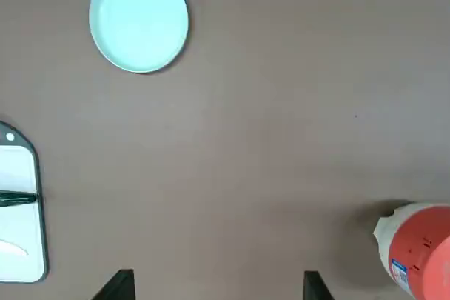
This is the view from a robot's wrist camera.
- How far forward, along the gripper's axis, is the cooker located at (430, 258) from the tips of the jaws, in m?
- It's 0.259 m.
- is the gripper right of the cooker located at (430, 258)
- no
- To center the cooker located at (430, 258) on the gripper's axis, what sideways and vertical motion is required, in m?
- It's 0.291 m to the right and 0.096 m down.
